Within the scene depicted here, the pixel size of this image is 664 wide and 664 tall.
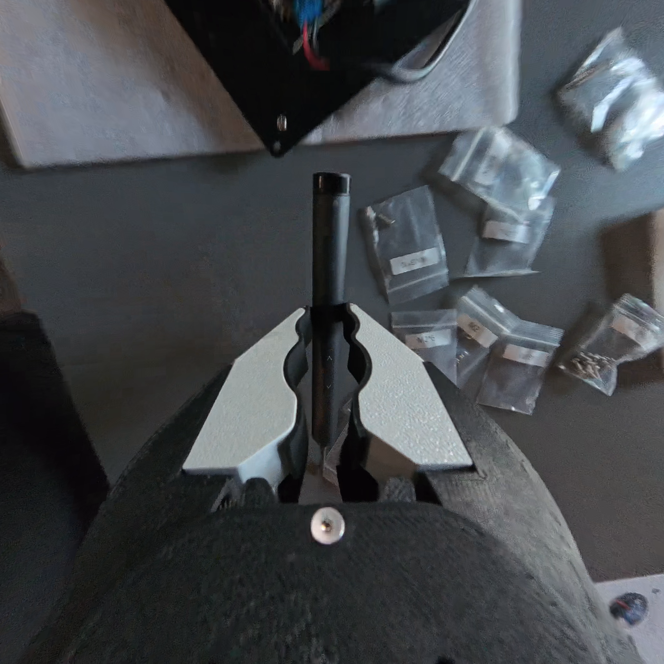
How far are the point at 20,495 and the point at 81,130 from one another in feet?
0.826

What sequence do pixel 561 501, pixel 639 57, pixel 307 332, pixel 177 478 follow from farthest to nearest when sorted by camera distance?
pixel 561 501
pixel 639 57
pixel 307 332
pixel 177 478

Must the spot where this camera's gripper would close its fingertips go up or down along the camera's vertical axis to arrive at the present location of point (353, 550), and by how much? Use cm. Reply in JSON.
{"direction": "down", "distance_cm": 5.0}

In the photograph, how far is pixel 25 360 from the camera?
0.775 ft

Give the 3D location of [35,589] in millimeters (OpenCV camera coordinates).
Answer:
(-211, 183, 198)

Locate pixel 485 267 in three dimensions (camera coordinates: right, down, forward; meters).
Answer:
(0.099, -0.042, 0.179)

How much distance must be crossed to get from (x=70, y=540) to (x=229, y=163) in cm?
30.7

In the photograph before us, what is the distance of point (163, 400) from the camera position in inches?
7.56

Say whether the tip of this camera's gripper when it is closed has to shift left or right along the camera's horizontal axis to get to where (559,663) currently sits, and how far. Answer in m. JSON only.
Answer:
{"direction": "right", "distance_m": 0.032}

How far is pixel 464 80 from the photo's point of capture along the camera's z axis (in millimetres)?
155

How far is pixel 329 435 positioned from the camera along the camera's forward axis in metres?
0.169

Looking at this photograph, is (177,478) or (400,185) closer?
(177,478)

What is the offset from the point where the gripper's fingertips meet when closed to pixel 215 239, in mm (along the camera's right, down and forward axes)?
(-71, -44, 19)

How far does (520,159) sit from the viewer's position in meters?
0.165

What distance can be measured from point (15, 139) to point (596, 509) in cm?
45.7

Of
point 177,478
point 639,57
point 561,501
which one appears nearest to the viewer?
point 177,478

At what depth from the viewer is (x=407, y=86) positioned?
15.5 cm

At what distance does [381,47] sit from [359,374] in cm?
16.6

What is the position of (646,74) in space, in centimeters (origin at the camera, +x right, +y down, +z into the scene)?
(17.9, -14.6, 15.8)

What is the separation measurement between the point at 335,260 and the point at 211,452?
0.288 feet

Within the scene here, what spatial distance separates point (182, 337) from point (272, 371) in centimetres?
12.3

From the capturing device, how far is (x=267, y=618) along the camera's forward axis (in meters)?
0.040

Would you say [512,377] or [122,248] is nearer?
[122,248]

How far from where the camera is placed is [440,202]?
171mm

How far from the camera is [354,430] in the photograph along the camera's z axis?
7.5 centimetres

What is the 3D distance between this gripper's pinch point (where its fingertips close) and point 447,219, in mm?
95
